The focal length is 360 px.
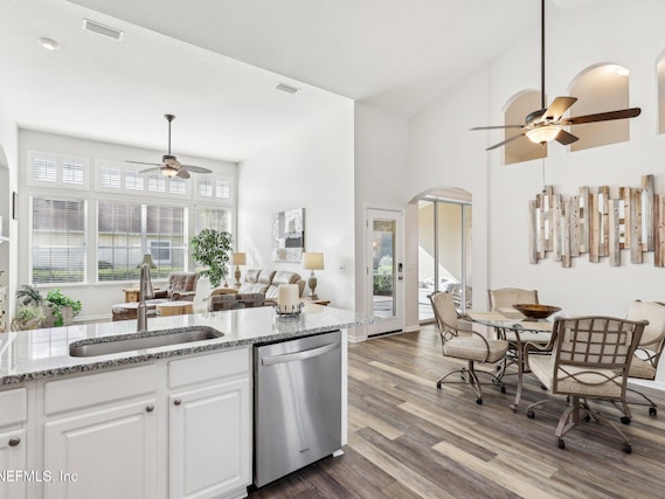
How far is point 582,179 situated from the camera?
14.5ft

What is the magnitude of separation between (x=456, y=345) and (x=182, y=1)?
4231mm

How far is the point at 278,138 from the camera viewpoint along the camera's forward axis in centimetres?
734

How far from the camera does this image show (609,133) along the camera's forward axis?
19.9 ft

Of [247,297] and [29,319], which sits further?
[29,319]

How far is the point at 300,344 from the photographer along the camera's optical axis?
83.6 inches

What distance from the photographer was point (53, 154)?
6.70 meters

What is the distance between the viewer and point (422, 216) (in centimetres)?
751

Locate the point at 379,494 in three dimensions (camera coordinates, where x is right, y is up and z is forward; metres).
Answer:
(0.27, -1.41, 2.09)

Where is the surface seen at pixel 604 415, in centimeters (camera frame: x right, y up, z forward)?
(229, -140, 313)

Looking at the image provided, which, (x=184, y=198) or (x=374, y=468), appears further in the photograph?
(x=184, y=198)

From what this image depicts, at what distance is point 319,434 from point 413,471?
646 millimetres

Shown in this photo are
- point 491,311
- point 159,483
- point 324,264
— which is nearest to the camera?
point 159,483

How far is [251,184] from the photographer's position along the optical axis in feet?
27.5

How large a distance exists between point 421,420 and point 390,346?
232 centimetres

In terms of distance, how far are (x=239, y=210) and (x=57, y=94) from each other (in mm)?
4385

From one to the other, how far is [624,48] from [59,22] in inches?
239

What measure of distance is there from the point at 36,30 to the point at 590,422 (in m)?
6.43

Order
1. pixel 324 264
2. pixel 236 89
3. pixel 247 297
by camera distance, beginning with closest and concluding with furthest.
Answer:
pixel 247 297 < pixel 236 89 < pixel 324 264

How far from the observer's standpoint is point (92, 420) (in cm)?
152

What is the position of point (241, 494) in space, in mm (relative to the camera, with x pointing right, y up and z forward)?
(-512, -1374, 2017)

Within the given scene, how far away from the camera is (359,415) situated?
10.2 ft

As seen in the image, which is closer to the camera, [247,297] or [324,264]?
[247,297]
